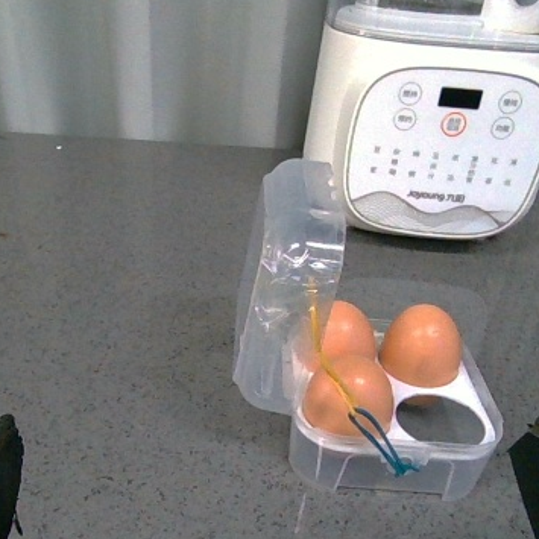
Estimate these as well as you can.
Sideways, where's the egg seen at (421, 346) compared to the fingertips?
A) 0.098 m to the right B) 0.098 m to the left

A)

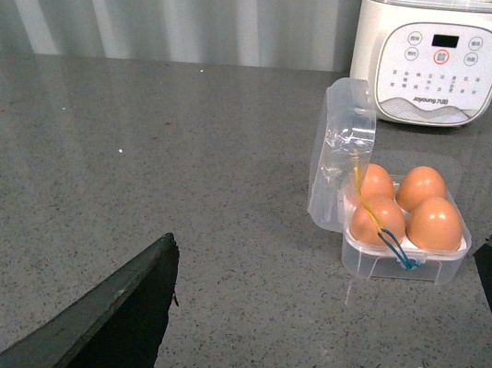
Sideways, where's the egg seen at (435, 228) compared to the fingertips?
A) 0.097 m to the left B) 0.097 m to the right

B)

